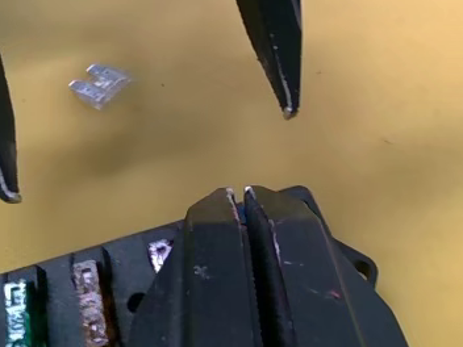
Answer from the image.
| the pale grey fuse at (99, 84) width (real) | 2 cm. |
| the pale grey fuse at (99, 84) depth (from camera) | 19 cm. |
